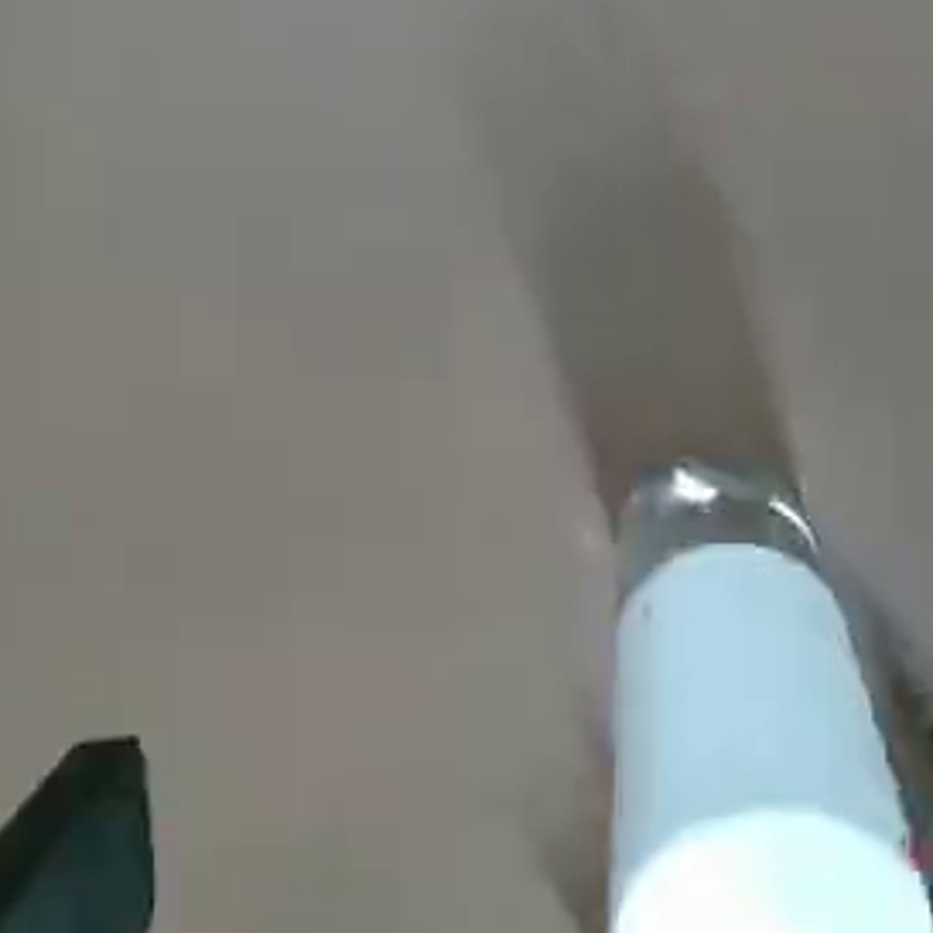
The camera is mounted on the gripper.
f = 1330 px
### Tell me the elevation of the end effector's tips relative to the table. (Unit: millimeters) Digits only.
241

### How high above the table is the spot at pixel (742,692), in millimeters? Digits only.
139

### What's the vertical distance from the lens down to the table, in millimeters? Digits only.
381

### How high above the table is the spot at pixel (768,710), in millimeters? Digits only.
147

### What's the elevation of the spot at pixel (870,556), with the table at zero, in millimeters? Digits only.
0

